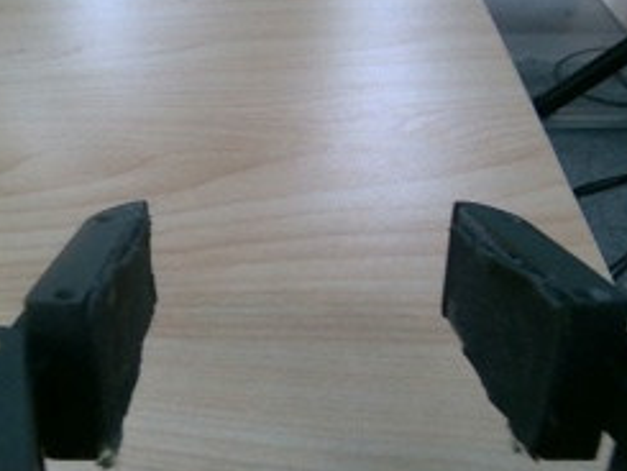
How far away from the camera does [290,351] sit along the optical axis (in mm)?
148

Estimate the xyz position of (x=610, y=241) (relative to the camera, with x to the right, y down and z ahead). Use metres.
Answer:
(0.606, 0.011, 1.211)

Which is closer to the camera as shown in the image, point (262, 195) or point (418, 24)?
point (262, 195)

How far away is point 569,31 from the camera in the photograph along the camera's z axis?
1.869 metres

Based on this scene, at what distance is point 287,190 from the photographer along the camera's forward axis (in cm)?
19.5

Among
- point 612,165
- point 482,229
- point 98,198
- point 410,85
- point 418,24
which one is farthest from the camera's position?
point 612,165

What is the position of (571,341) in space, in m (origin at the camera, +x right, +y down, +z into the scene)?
(0.030, 0.012, 0.070)

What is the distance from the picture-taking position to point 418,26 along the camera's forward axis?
28.8cm

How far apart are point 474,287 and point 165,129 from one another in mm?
170

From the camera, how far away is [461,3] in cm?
30.8

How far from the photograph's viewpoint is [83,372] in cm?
6.5

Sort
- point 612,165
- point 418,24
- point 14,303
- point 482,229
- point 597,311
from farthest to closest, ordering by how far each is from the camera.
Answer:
point 612,165 > point 418,24 > point 14,303 > point 482,229 > point 597,311

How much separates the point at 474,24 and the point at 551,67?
1.602 meters

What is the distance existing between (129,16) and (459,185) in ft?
0.739

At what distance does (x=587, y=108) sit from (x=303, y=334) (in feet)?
5.431

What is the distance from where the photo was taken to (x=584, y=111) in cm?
156.9

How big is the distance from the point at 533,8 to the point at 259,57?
2.044 m

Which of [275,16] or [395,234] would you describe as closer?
[395,234]

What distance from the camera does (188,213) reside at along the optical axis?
0.187 meters

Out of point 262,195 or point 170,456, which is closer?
point 170,456

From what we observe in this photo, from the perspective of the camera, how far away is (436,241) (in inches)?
6.93

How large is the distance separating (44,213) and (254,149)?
80mm

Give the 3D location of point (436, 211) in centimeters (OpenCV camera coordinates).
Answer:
(3.9, -0.8, 18.6)
